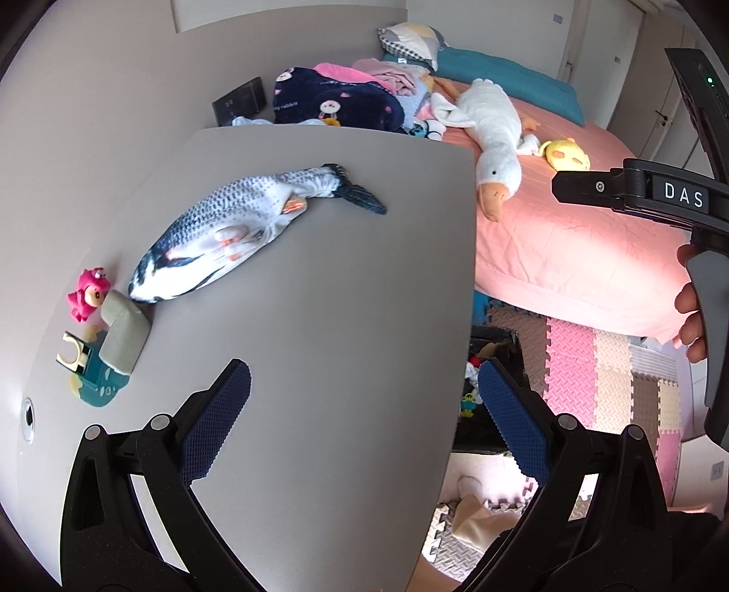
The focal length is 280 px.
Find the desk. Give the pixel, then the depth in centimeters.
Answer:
[319, 319], 21.0 centimeters

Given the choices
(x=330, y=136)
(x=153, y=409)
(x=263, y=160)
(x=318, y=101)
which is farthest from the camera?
(x=318, y=101)

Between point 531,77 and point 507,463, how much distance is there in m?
2.124

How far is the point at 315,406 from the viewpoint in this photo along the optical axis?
6.90 inches

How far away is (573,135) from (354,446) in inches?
70.84

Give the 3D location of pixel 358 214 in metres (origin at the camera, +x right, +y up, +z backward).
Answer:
(-0.007, 0.074, -0.268)

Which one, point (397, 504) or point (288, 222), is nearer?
point (397, 504)

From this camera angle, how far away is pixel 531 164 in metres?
0.838

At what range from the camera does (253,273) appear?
0.758ft

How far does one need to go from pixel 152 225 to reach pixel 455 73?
5.960 feet

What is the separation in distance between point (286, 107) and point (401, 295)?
21.74 inches

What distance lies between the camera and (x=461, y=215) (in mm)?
273

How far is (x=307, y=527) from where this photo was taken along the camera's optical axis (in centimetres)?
13.0

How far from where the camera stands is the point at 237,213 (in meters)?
0.208

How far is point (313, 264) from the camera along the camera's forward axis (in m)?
0.236

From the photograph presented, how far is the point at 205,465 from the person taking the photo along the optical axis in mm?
63

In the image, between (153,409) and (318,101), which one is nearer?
(153,409)

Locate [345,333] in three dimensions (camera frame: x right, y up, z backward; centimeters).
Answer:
(-1.5, -3.1, -20.4)
